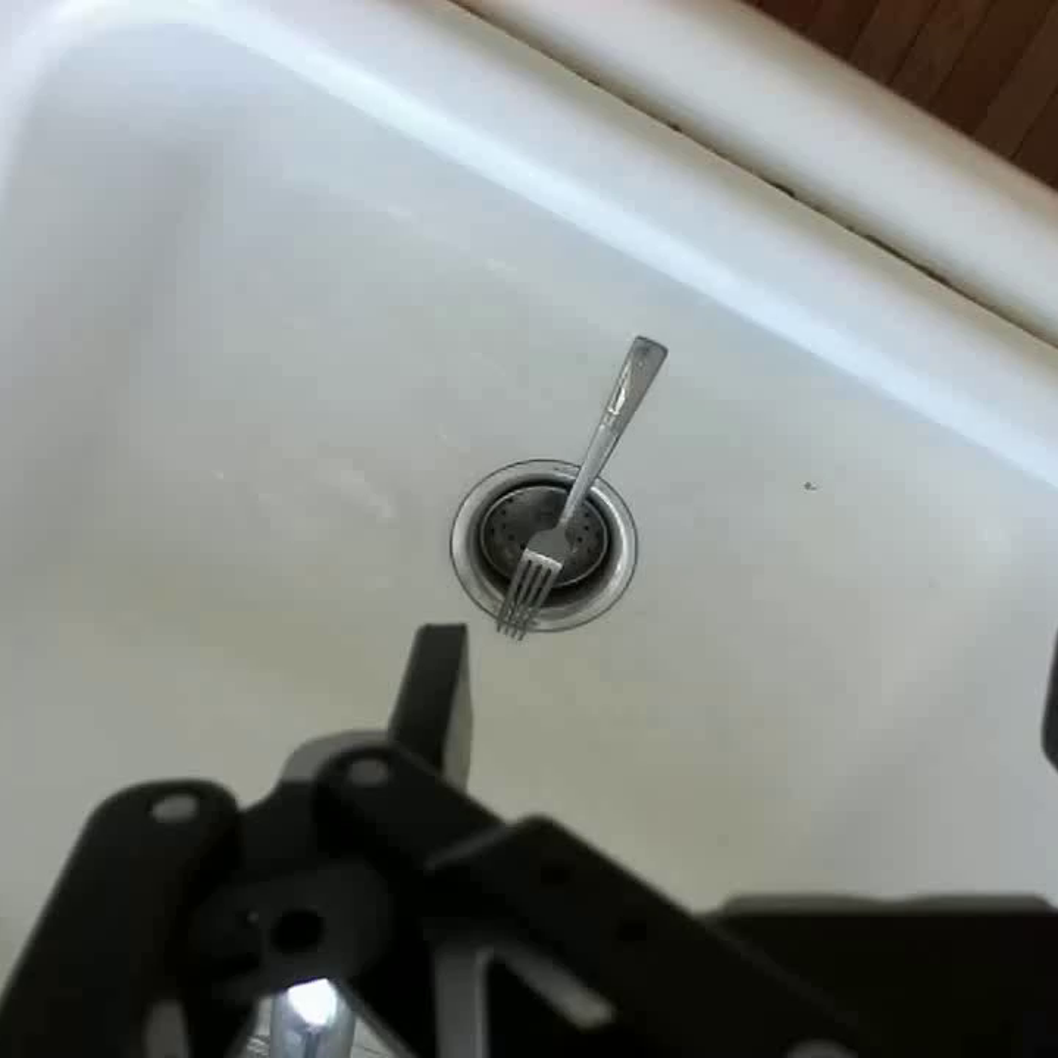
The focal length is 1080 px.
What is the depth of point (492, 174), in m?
0.396
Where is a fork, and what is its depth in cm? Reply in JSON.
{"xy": [548, 548], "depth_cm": 67.4}
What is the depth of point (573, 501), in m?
0.659
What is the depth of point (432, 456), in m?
0.642
